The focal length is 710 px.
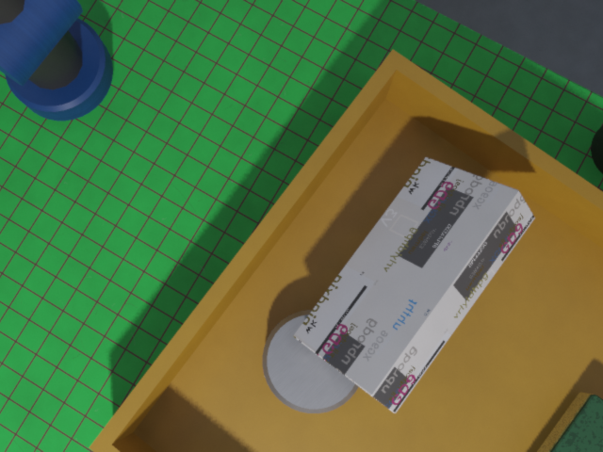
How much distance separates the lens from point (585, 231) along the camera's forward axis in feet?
2.064

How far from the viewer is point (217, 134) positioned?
65.7 cm

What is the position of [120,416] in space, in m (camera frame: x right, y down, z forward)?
(-0.140, 0.148, 0.544)

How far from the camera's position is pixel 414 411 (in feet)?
2.020

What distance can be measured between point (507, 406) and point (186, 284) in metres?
0.297

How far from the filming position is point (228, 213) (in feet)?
2.116

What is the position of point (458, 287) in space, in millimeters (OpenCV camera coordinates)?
(112, 44, 517)

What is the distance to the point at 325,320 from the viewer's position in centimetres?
55.3

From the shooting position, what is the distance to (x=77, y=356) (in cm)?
62.4

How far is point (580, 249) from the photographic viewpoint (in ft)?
2.094

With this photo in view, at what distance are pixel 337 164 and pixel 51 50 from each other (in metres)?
0.264

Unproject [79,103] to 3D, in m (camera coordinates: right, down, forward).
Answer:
(-0.199, -0.110, 0.628)

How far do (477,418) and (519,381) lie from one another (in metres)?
0.048

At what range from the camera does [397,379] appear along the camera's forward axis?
51.0 cm

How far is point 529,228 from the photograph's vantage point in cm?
64.1

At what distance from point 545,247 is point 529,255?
0.015 meters
